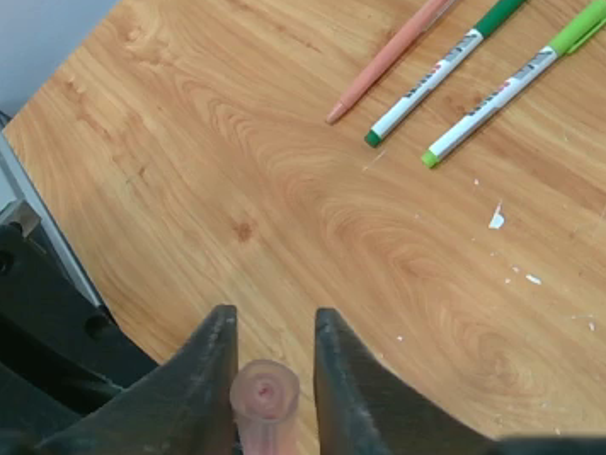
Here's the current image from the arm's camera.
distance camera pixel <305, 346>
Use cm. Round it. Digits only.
40
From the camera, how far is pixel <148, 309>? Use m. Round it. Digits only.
0.47
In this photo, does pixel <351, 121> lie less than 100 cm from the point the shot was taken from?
Yes.
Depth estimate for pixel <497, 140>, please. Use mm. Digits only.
399
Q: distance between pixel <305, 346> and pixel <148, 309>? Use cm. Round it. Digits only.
14
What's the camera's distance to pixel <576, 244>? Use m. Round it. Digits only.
0.35
